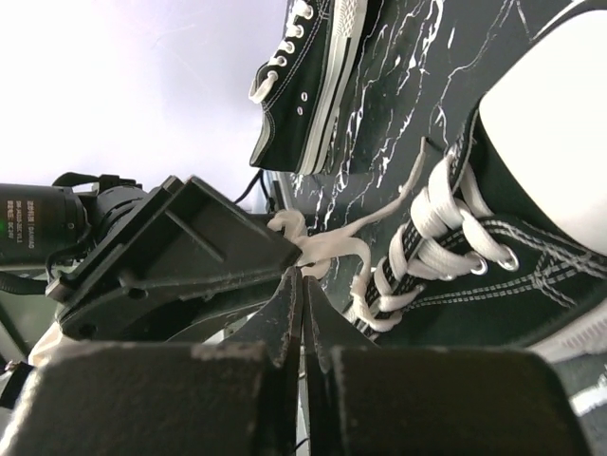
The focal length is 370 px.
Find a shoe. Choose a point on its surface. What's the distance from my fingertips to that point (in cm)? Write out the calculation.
Where the fingertips would meet: pixel (302, 280), depth ≈ 14.9 cm
Shoe: pixel (298, 87), depth ≈ 35.2 cm
Ahead = object depth - fingertip depth = 35.2 - 14.9 = 20.3 cm
Right of the fingertips ≈ -0.7 cm
Down from the fingertips ≈ -15.6 cm
Straight-line distance = sqrt(ahead^2 + right^2 + down^2) = sqrt(20.3^2 + (-0.7)^2 + (-15.6)^2) = 25.6 cm
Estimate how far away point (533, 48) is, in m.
0.110
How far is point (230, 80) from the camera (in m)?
0.713
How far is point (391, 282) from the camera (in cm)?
15.2
